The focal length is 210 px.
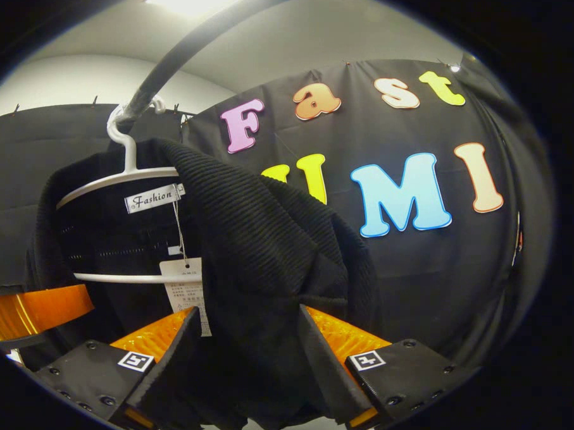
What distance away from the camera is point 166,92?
1555mm

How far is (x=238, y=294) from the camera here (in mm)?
129

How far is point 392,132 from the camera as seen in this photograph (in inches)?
25.53

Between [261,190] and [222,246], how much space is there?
0.052 m

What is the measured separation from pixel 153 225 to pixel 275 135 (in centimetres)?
91.8

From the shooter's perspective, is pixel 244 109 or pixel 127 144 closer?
pixel 127 144

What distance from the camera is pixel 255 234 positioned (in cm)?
12.9

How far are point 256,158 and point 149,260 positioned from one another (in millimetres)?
883

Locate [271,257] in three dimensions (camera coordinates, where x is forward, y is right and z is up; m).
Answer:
(0.127, -0.010, -0.030)

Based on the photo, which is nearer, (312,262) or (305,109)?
(312,262)

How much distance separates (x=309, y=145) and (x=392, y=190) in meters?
0.418

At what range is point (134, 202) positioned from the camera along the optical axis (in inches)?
5.49

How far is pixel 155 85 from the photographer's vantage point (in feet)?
0.349

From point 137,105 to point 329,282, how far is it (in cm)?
23.5

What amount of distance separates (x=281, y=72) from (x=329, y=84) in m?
1.714

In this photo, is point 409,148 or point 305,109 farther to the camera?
point 305,109

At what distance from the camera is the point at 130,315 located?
0.136 metres

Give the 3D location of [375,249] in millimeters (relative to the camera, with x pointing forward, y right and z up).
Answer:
(695, 333, -137)

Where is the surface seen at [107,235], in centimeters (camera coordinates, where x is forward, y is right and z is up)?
(13.7, -16.9, -2.1)

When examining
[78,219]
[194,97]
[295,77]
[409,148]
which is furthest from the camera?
[194,97]

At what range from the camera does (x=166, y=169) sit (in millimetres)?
138

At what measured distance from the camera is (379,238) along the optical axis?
2.265ft

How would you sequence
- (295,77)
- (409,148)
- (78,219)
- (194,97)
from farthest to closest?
1. (194,97)
2. (295,77)
3. (409,148)
4. (78,219)
